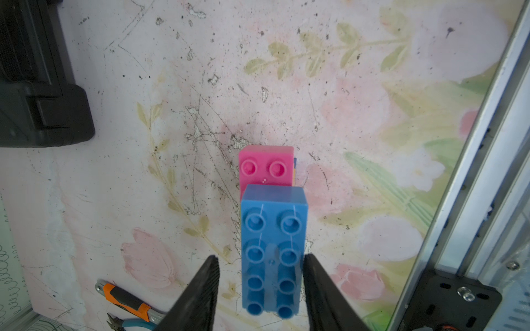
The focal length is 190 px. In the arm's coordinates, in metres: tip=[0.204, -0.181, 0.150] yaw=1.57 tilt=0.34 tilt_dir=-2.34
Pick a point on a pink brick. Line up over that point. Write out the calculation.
Pink brick: pixel (267, 167)
Where the gripper would land: (261, 266)
Gap right in the picture: about -0.002 m
Gap up in the picture: about 0.044 m
Picture right, in the arm's axes = (cos(yaw), sin(yaw)) = (cos(1.57), sin(1.57)) = (0.001, 1.000)
Picture up, in the arm's axes = (-sin(yaw), cos(yaw)) = (-1.000, 0.001)
Move = gap right * picture right + gap up * picture up = -0.002 * (0.001, 1.000) + 0.044 * (-1.000, 0.001) = (-0.044, -0.002) m
New position = tip + move = (0.204, -0.181) + (-0.044, -0.002) = (0.160, -0.183) m
Length of the move = sqrt((-0.044)^2 + (-0.002)^2) = 0.044 m
Lined up to begin with (within 0.02 m)? 0.044 >= 0.02, so no
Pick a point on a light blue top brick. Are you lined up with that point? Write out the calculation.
Light blue top brick: pixel (274, 252)
Where the gripper would land: (261, 266)
Gap right in the picture: about 0.006 m
Gap up in the picture: about 0.009 m
Picture right, in the arm's axes = (cos(yaw), sin(yaw)) = (cos(1.57), sin(1.57)) = (0.001, 1.000)
Picture up, in the arm's axes = (-sin(yaw), cos(yaw)) = (-1.000, 0.001)
Move = gap right * picture right + gap up * picture up = 0.006 * (0.001, 1.000) + 0.009 * (-1.000, 0.001) = (-0.009, 0.006) m
New position = tip + move = (0.204, -0.181) + (-0.009, 0.006) = (0.195, -0.175) m
Length of the move = sqrt((-0.009)^2 + 0.006^2) = 0.011 m
Lined up (within 0.02 m)? 0.011 < 0.02, so yes
